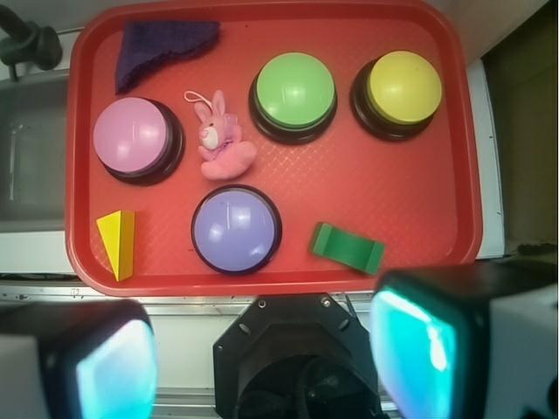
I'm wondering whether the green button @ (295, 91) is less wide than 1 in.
no

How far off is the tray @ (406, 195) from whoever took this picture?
It's roughly 28.9 cm from the lens.

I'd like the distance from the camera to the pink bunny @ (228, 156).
About 25.6 cm.

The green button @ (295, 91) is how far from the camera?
25.4 cm.

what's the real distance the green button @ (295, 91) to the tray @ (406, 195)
Roughly 15.2 cm.

